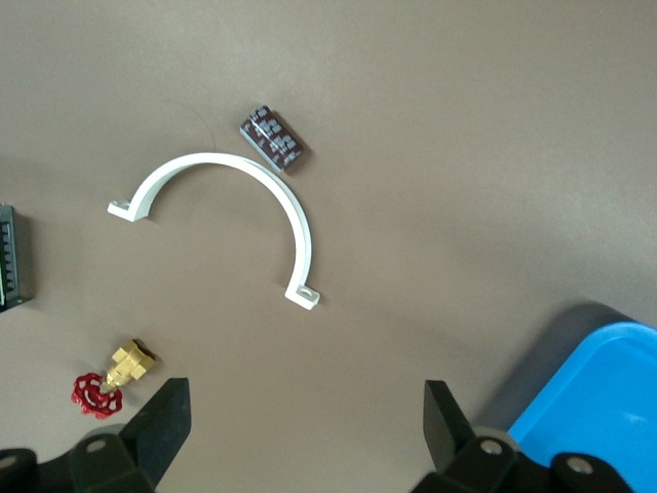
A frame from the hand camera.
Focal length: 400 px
Relative to the jaws, the side-to-side position of the shallow bright blue plastic tray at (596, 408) is 253 mm to the right.
The gap between the jaw tips and the white curved bracket is about 256 mm.
For the arm to point straight at the shallow bright blue plastic tray, its up/down shift in the gripper's own frame is 99 mm down.
Along the camera's viewing axis, the shallow bright blue plastic tray is 361 mm out.
